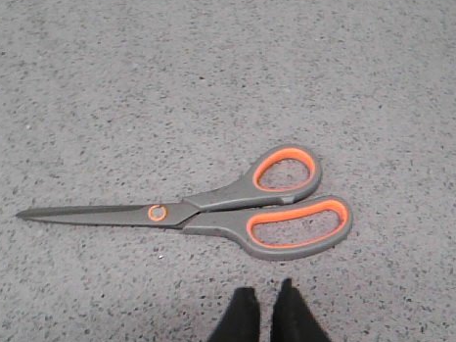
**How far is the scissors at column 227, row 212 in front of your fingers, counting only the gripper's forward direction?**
17.4 cm along the approach axis.

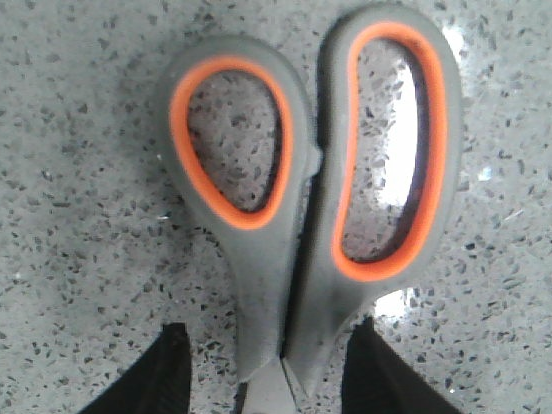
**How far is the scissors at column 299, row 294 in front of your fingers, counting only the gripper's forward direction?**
2.1 cm along the approach axis.

